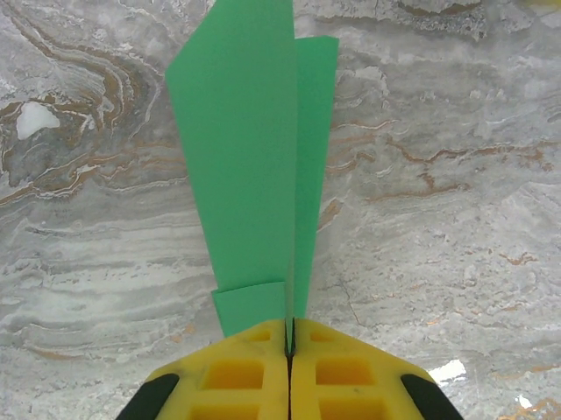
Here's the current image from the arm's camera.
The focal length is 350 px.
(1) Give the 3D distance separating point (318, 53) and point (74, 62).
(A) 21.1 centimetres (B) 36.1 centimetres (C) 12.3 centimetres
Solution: (C)
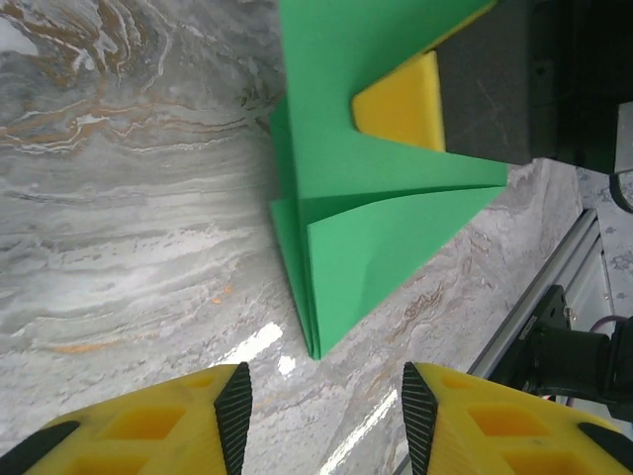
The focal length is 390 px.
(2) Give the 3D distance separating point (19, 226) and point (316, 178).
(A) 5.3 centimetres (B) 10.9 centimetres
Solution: (B)
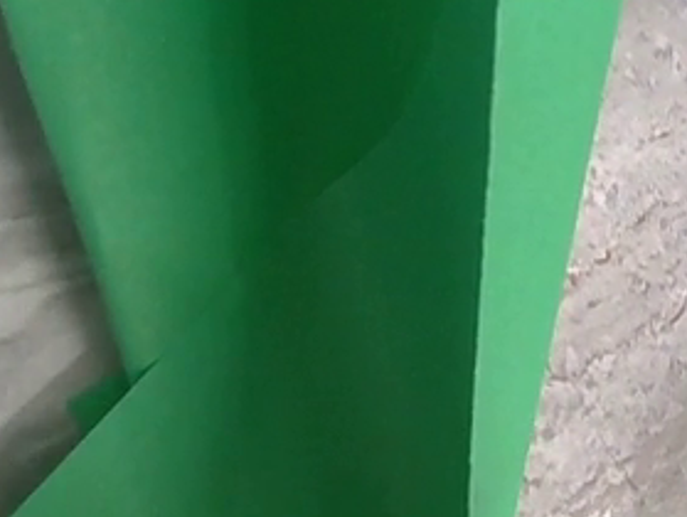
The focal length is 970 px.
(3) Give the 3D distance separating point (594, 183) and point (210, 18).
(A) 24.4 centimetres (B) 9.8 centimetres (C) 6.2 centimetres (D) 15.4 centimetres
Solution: (C)
